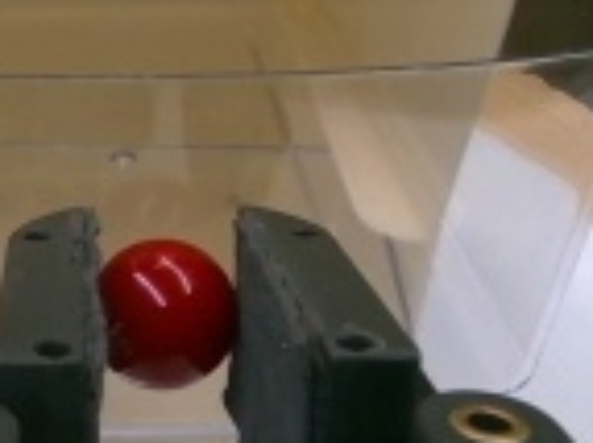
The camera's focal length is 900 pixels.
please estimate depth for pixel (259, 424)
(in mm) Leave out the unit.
93
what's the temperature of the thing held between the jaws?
Can't tell from a photo.
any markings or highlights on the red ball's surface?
It's plain glossy red with whitish streaks of reflected light near the top.
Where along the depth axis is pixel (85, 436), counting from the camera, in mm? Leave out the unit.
73
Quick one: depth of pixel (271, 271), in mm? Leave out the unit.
92
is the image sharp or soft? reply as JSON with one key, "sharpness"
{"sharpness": "soft"}
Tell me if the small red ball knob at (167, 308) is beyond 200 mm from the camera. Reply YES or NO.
NO.
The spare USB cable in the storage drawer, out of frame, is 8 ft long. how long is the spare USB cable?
8 ft
